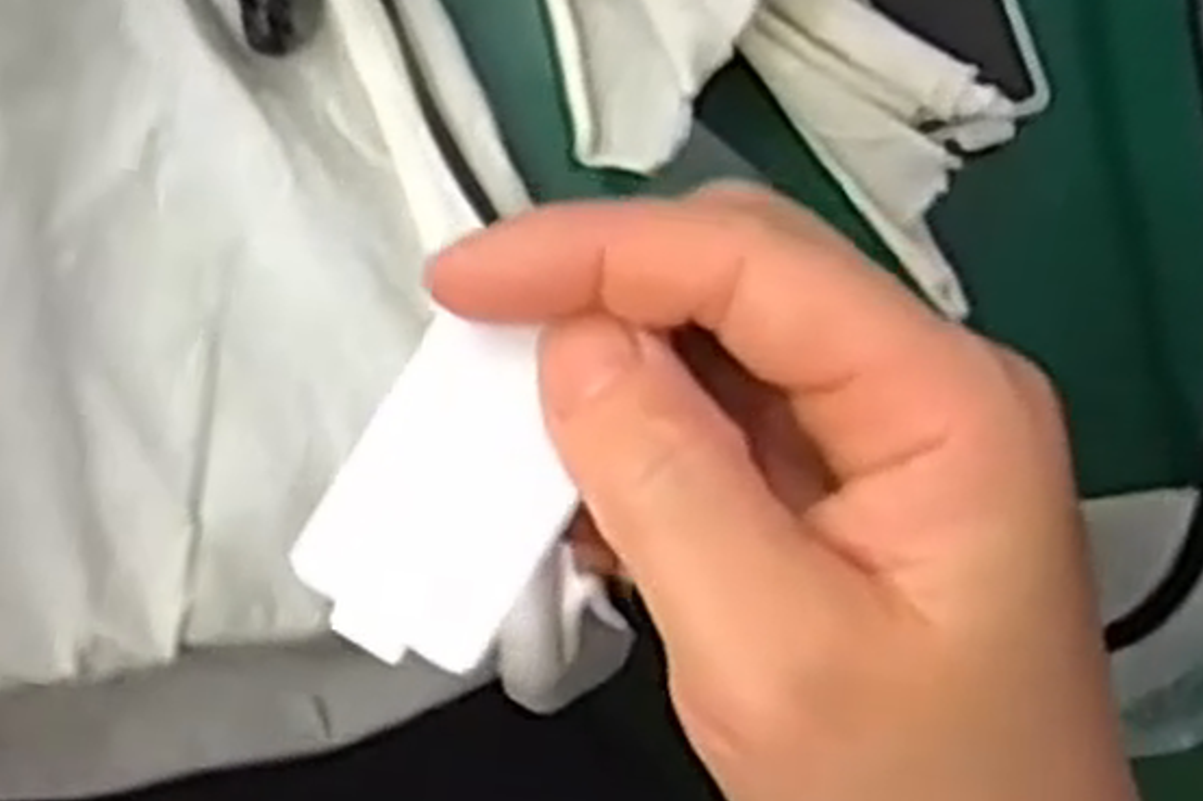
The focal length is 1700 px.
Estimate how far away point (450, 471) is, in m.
0.249
